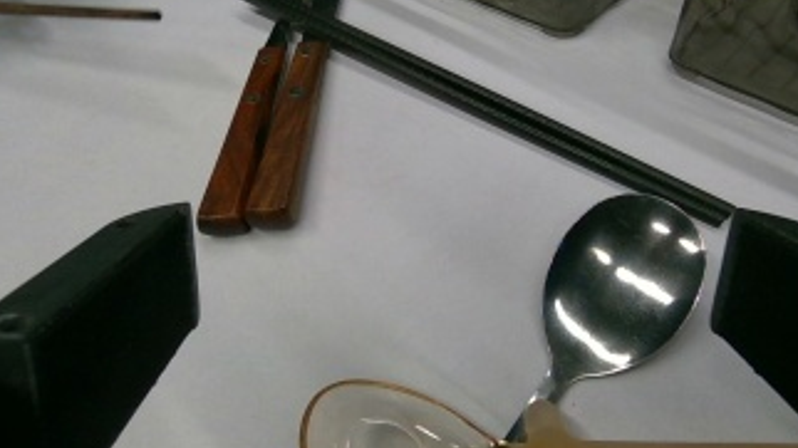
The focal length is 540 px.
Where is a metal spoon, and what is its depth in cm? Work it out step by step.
Position in the image: (623, 283)
Edges: (611, 373), (635, 196)
Size in pixels = √((635 - 611)² + (373 - 196)²) = 179 px
Actual size ≈ 4.6 cm
Distance from the camera = focal length × actual size / size in pixels = 540 × 4.6 / 179 = 13.9 cm
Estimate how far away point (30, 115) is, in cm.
24.8
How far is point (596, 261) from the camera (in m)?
0.143
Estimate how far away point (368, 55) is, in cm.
22.9
